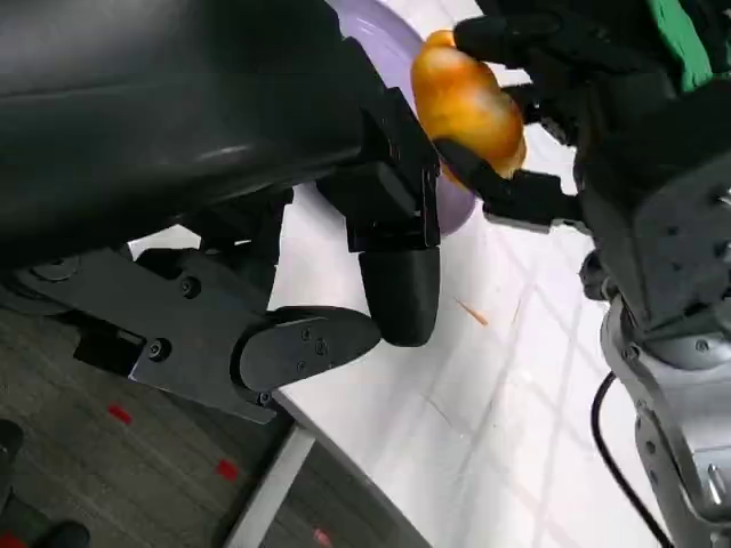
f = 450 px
Operator: Point to the bread.
Robot: (x=468, y=109)
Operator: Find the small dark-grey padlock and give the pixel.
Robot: no small dark-grey padlock in view
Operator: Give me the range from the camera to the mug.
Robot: not in this picture
